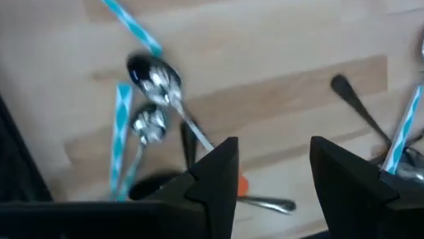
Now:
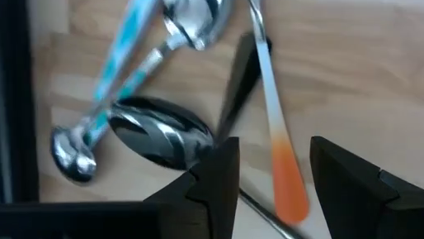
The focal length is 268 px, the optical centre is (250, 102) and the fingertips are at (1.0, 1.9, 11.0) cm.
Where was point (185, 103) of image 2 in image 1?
[164, 168]
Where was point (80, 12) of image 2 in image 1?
[75, 150]
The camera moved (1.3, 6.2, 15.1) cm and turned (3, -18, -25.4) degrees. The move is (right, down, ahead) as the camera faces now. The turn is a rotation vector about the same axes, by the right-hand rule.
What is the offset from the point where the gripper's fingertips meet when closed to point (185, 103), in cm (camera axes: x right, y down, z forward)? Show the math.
Same point in image 1: (164, 168)
Lens distortion: small
With the camera's turn undone = (164, 168) rotated by (-3, 18, 25.4) degrees = (226, 155)
Shift in y = 155 − 103 = 52 px
Pixels from centre = 155 − 102 = 53 px
Depth = (focal length × move down − pixels from centre × move ahead) ÷ shift = (268 × 6.2 − 53 × 15.1) ÷ 52 = (1661.6 − 800.3) ÷ 52 = 861.3 ÷ 52 = 16.6 cm
Right of the camera = (x − centre x) × depth ÷ focal length = (185 − 250) × 16.6 ÷ 268 = -4.0 cm
Down from the camera = (y − centre y) × depth ÷ focal length = (103 − 102) × 16.6 ÷ 268 = 0.1 cm
From the fingertips = (right, down, depth) − fingertips = (-4.0, 0.1, 16.6) − (1.0, 1.9, 11.0) = (-5.0, -1.8, 5.6) cm
Would closing now pinch that exact spot? no
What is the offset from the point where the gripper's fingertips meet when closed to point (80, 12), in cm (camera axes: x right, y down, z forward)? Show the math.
Same point in image 1: (75, 150)
Lens distortion: small
With the camera's turn undone = (75, 150) rotated by (-3, 18, 25.4) degrees = (169, 104)
Shift in y = 104 − 12 = 92 px
Pixels from centre = 104 − 102 = 2 px
Depth = (focal length × move down − pixels from centre × move ahead) ÷ shift = (268 × 6.2 − 2 × 15.1) ÷ 92 = (1661.6 − 30.2) ÷ 92 = 1631.4 ÷ 92 = 17.7 cm
Right of the camera ≈ -11.4 cm
Down from the camera ≈ -6.0 cm
From the fingertips = (right, down, depth) − fingertips = (-11.4, -6.0, 17.7) − (1.0, 1.9, 11.0) = (-12.4, -7.9, 6.7) cm
Would closing now pinch that exact spot? no
